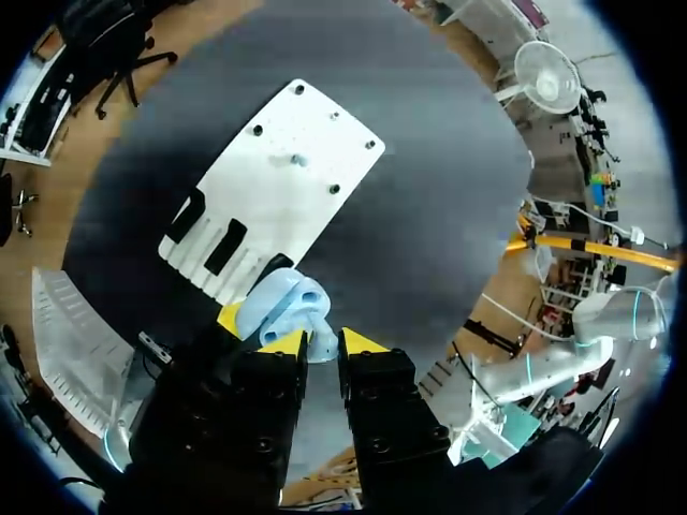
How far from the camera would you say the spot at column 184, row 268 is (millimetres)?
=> Estimated at 239 millimetres.
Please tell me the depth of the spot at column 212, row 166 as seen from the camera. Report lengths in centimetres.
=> It's about 23.5 centimetres away.
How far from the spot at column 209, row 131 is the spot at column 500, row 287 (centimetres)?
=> roughly 180.4 centimetres
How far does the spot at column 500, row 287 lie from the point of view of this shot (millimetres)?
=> The camera is 1302 millimetres from the spot at column 500, row 287.
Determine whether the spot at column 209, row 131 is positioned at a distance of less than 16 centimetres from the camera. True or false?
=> false
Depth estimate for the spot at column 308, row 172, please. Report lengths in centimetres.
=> I'd say 26.4 centimetres.
